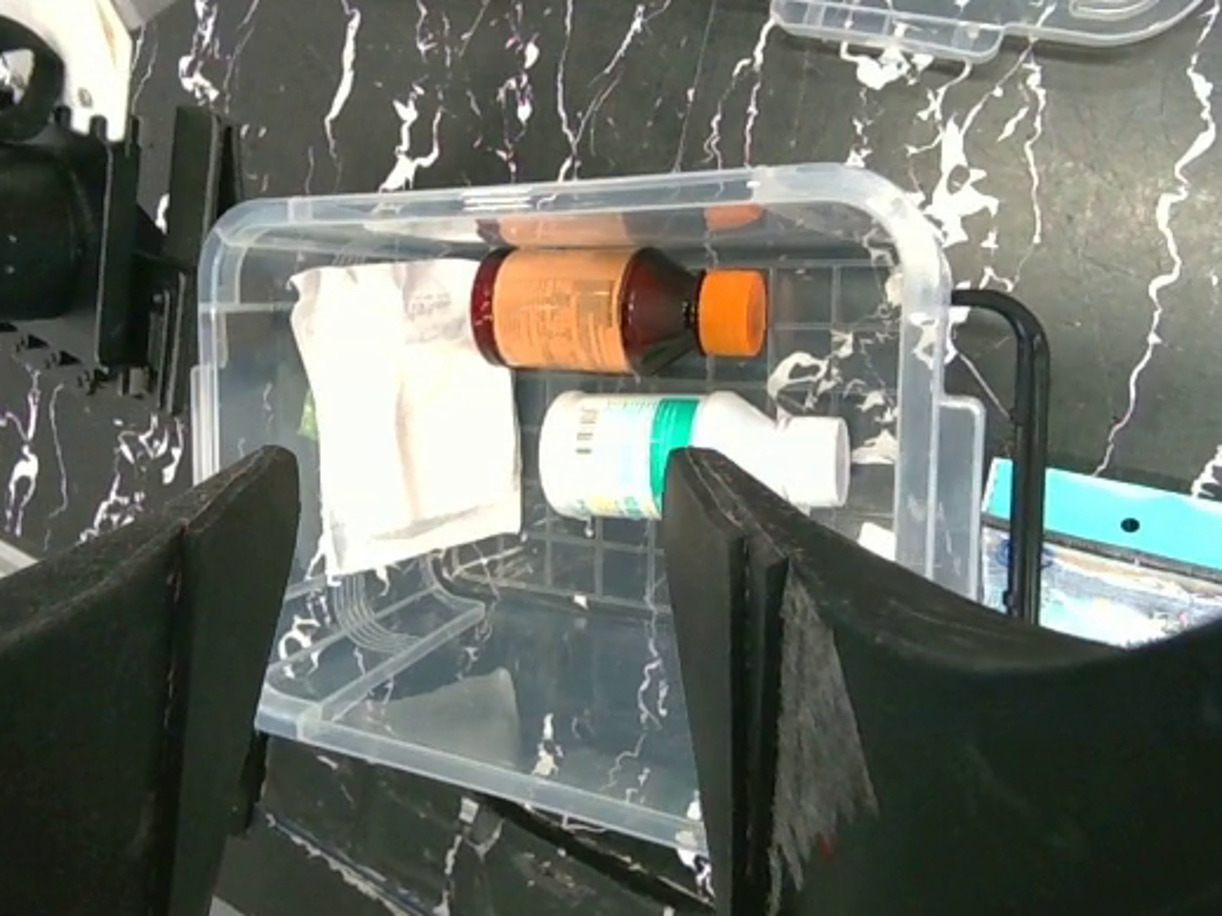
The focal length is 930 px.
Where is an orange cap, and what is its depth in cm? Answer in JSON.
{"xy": [733, 297], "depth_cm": 30.2}
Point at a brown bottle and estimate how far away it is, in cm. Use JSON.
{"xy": [552, 309], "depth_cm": 32.0}
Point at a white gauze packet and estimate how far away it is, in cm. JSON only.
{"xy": [420, 458], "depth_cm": 33.4}
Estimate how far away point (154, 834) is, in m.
0.088
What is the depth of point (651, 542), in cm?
35.6
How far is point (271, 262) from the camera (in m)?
0.300
